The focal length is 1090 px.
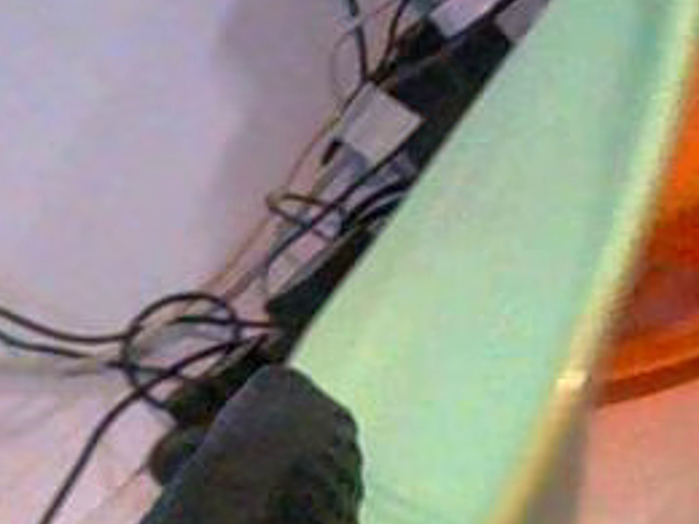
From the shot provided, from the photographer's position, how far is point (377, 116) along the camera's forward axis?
2.381ft

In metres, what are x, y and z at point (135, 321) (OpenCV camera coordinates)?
(-0.152, 0.045, 0.805)

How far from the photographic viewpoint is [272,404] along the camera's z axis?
96 mm

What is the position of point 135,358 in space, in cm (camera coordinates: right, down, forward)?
(-15.1, 7.1, 79.5)

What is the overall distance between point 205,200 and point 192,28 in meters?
0.129

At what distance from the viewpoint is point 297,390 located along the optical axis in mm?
100

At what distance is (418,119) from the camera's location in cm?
71.7

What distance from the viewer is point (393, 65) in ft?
2.435

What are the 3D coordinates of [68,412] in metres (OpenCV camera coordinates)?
(-0.199, 0.109, 0.797)

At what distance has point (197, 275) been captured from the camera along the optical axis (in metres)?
0.822

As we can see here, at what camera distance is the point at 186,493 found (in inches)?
3.16

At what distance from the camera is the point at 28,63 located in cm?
80.5

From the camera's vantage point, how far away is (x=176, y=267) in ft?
2.685
